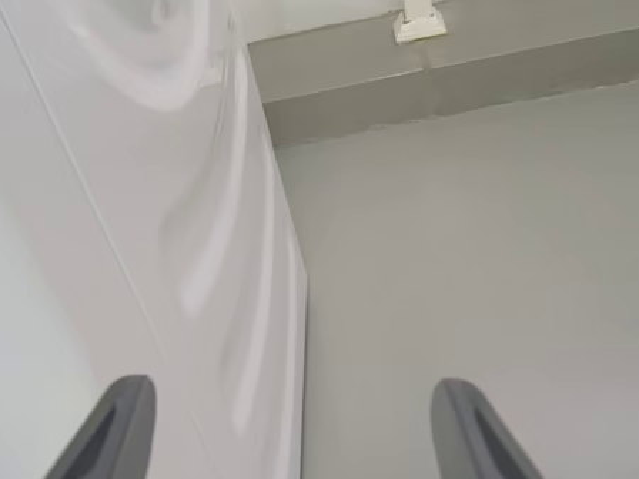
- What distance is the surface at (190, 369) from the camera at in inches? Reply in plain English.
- I'd say 12 inches.
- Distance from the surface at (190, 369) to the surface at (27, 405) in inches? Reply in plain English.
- Best guess: 4 inches.
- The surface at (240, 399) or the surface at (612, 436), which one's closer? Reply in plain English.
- Going with the surface at (240, 399).
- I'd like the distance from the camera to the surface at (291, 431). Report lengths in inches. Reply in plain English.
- Maybe 21 inches.
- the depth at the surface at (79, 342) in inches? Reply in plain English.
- I'd say 9 inches.
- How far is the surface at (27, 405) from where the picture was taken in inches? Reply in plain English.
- Around 9 inches.
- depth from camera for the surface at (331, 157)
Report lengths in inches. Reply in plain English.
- It's roughly 38 inches from the lens.
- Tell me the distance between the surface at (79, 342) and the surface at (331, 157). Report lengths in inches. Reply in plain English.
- Roughly 30 inches.
